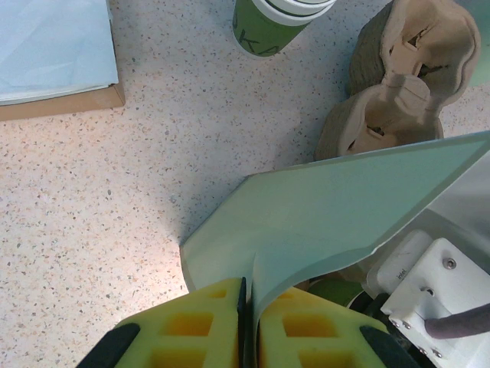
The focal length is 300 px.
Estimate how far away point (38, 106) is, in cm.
25.9
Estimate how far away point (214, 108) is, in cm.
33.3
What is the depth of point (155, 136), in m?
0.317
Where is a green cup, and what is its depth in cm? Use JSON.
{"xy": [268, 23], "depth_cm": 25.9}
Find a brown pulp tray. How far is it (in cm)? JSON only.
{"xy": [398, 84], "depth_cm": 27.9}
